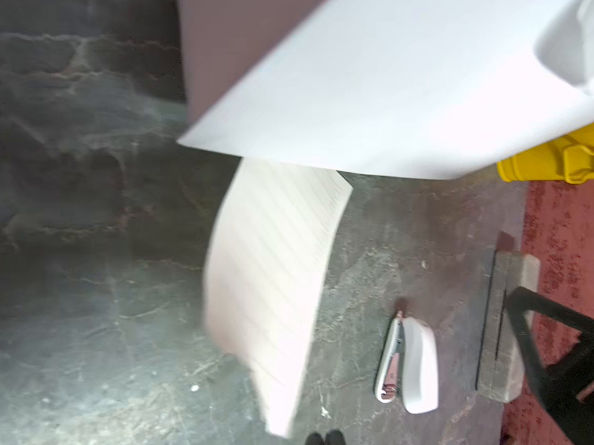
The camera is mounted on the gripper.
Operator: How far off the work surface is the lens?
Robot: 5.6 inches
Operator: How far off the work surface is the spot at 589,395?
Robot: 4.7 inches
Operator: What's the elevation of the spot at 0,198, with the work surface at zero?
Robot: 0.0 inches
